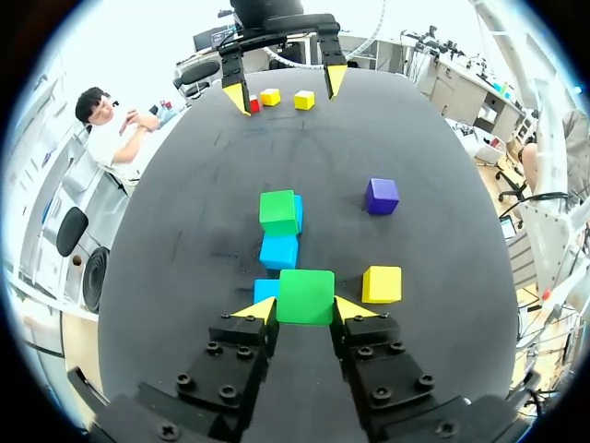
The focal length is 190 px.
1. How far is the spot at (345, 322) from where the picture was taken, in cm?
7.6 cm
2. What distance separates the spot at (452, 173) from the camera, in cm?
25.0 cm
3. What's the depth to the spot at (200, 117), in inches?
15.0 in
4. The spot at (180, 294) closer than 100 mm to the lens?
no
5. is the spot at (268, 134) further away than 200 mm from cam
yes
